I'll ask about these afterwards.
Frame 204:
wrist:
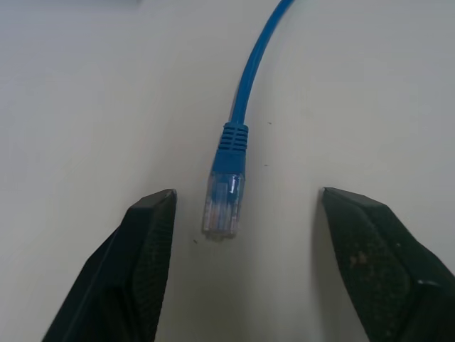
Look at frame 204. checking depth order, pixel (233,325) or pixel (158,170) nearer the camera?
Pixel (233,325).
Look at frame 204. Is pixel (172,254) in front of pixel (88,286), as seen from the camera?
No.
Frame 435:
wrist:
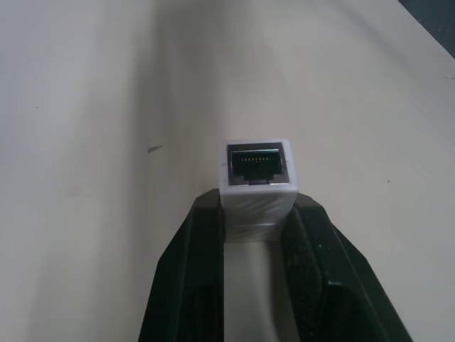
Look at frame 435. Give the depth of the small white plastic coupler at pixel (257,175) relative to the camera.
7.7 cm.
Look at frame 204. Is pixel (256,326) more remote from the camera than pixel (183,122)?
No.
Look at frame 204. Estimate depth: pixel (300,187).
10.2 cm.
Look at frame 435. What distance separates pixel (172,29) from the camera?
17.4 cm.
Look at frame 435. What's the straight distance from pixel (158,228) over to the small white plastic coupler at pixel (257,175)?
4.4 cm.
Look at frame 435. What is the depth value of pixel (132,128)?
12.8 cm.
